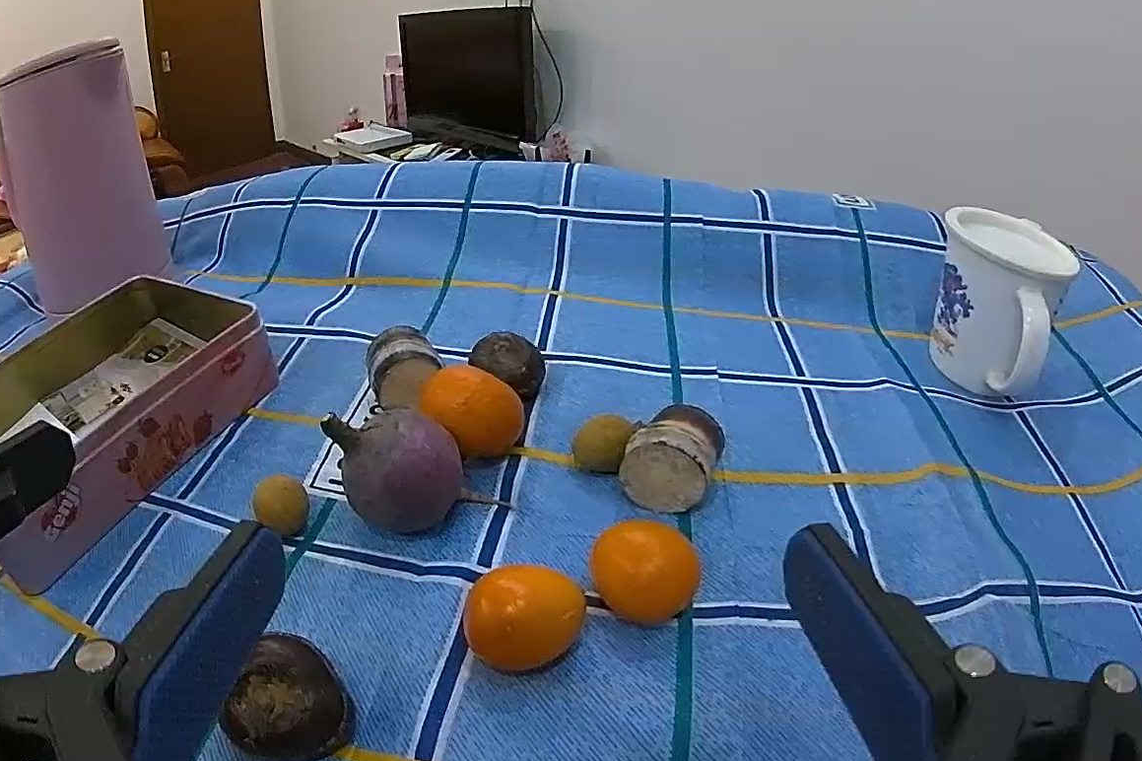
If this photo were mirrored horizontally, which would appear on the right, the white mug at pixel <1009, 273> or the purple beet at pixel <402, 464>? The purple beet.
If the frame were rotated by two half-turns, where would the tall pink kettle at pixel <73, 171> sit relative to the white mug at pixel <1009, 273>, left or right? Left.
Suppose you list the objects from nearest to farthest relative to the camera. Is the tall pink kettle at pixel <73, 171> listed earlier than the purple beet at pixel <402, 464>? No.
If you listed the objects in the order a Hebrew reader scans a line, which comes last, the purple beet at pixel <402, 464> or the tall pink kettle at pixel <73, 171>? The tall pink kettle.
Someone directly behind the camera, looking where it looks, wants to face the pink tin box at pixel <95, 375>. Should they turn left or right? Left.
